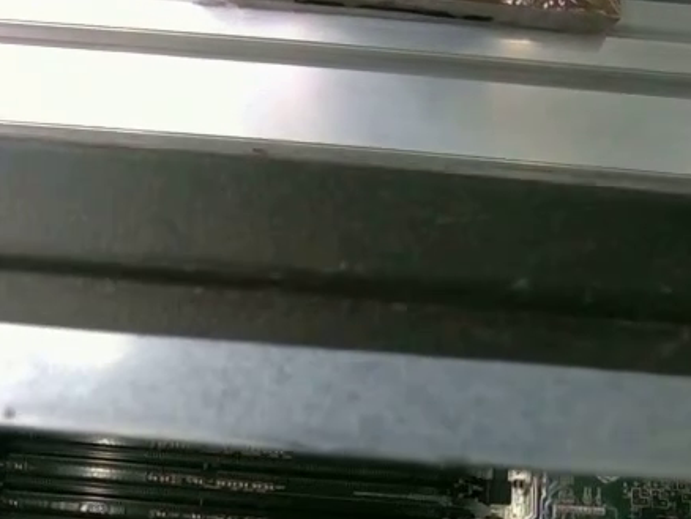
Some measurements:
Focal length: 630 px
Q: Who is nearer to the camera, pixel (224, 97) or pixel (35, 232)?
A: pixel (35, 232)
Q: please estimate depth for the case wall at (294, 221)
(in inches) Leave out the unit.
A: 1.6
Q: What is the distance between the camera and pixel (2, 426)? (in inches) Leave out the unit.
A: 1.4
Q: Which lies at a shorter distance from the camera: pixel (306, 434) or pixel (267, 458)?
A: pixel (306, 434)
